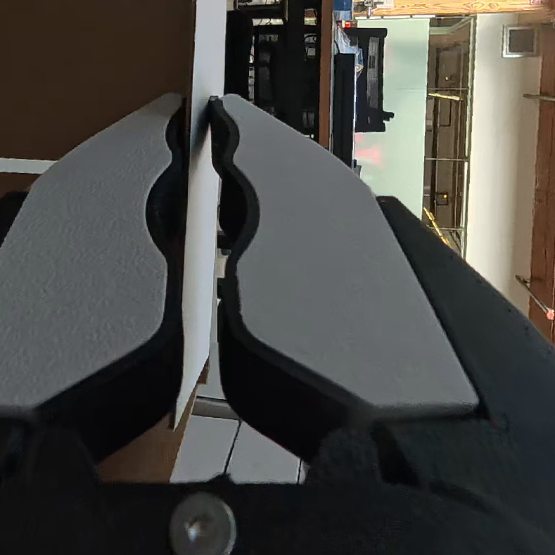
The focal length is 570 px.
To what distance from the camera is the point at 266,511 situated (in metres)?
0.06

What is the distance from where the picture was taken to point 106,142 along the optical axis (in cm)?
10.1

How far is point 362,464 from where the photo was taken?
2.61 inches

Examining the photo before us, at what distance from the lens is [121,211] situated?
8.9 centimetres

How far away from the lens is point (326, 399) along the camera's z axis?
7.2 cm

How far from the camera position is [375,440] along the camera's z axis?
69 millimetres

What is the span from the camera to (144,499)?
0.189 ft

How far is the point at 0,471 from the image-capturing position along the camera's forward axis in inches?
2.44
